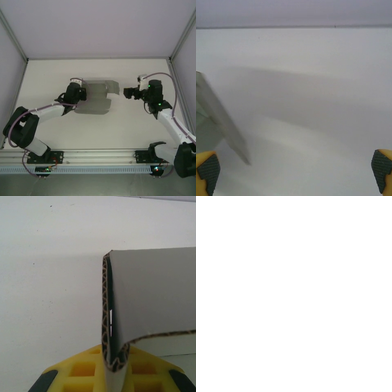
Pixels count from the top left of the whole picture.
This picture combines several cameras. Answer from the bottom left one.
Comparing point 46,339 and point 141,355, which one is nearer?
point 141,355

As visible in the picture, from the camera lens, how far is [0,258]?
0.245 meters

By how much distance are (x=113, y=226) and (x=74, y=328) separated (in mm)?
229

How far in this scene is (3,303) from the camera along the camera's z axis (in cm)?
21.0

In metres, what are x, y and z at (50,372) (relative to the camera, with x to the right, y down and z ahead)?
(-0.019, 0.031, 0.064)

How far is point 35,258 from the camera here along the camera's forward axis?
255 millimetres

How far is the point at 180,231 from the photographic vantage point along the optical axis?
366mm

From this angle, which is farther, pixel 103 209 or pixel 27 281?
pixel 103 209

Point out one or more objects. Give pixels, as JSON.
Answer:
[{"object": "box", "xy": [173, 290]}]

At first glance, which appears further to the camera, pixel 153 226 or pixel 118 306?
pixel 153 226

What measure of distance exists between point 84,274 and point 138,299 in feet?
0.592

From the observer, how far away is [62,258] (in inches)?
10.39

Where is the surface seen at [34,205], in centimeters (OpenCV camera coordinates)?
(-12.5, -17.4, 32.0)

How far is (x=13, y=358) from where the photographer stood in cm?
18.1

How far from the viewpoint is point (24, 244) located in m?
0.265

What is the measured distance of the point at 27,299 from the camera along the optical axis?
21.8cm

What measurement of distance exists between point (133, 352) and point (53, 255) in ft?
0.740

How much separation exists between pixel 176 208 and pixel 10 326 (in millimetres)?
477
